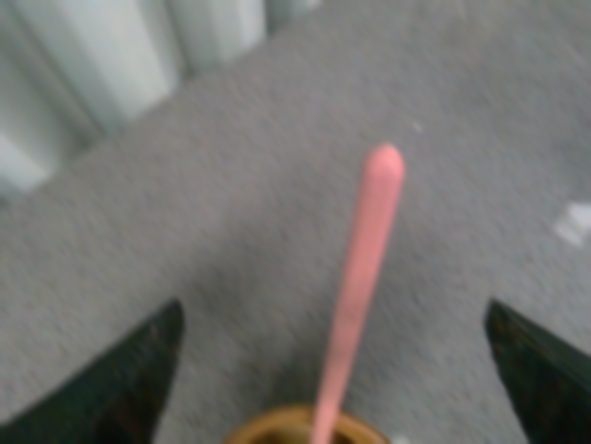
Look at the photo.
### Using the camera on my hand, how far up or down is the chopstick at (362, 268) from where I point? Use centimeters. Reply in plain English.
Roughly 2.1 cm up.

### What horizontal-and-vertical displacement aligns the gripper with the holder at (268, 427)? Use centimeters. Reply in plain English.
1.7 cm left and 5.6 cm down, roughly.

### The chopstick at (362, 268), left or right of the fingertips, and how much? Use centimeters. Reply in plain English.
0.7 cm right or so.

